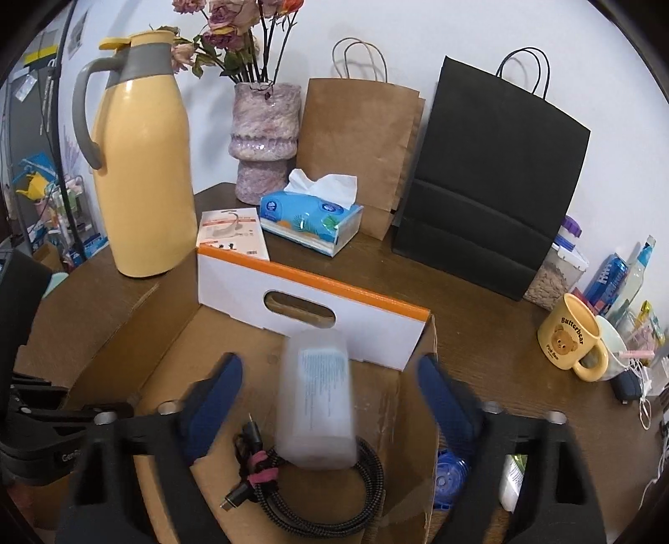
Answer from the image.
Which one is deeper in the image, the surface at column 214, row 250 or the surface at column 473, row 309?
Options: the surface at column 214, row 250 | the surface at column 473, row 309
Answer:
the surface at column 473, row 309
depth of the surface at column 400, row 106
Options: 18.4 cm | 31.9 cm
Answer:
31.9 cm
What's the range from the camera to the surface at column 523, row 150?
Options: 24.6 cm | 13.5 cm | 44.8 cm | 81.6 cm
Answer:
24.6 cm
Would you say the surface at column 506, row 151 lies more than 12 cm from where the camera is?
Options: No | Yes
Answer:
Yes
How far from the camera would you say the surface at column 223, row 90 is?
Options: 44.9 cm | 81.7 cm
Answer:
44.9 cm
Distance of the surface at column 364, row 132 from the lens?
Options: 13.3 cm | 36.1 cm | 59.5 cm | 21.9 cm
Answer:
36.1 cm
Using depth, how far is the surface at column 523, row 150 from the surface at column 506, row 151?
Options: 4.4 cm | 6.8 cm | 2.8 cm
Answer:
2.8 cm
